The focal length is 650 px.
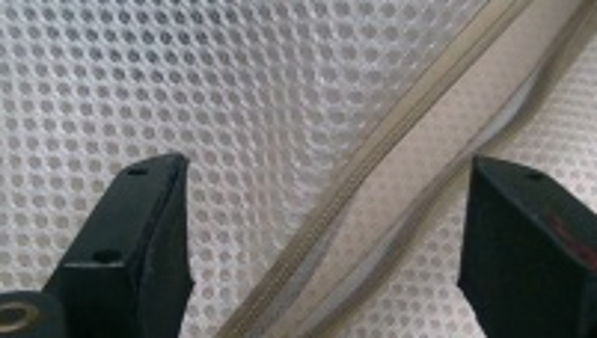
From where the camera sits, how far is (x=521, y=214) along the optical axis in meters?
0.088

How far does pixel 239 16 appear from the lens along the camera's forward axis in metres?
0.165

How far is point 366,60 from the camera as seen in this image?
0.156 metres

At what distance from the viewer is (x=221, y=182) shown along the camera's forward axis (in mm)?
167

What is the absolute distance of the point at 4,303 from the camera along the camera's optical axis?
0.070 metres

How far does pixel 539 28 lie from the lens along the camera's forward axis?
0.653ft

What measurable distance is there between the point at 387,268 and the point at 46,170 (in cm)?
9.2

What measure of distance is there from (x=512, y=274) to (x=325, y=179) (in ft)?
0.247

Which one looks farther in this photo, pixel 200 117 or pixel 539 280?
pixel 200 117

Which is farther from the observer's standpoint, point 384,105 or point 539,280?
point 384,105

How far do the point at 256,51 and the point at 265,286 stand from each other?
0.194 feet

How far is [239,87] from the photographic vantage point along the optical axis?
0.167m

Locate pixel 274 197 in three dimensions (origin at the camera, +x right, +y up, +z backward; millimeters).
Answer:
(-6, -7, -163)

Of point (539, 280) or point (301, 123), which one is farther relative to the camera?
point (301, 123)

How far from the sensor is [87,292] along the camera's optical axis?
7.1cm

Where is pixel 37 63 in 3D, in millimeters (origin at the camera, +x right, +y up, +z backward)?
(-71, 28, -170)
